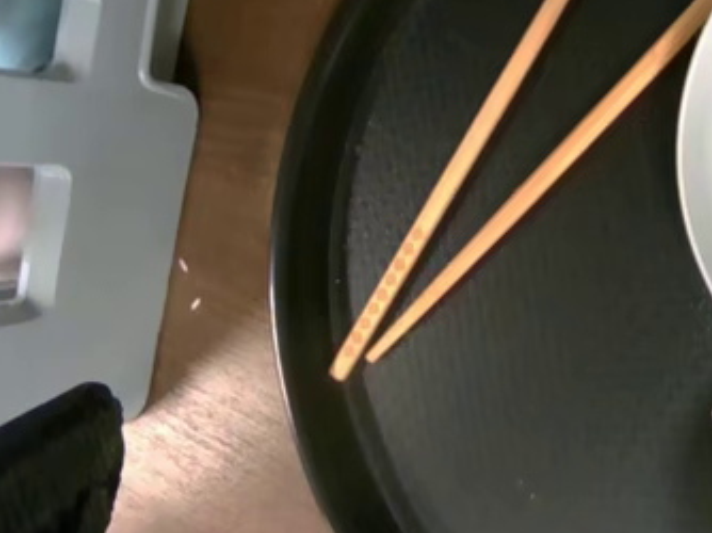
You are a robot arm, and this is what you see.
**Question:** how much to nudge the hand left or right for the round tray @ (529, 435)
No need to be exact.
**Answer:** 3 centimetres right

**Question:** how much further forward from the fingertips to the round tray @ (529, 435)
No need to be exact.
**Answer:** 12 centimetres

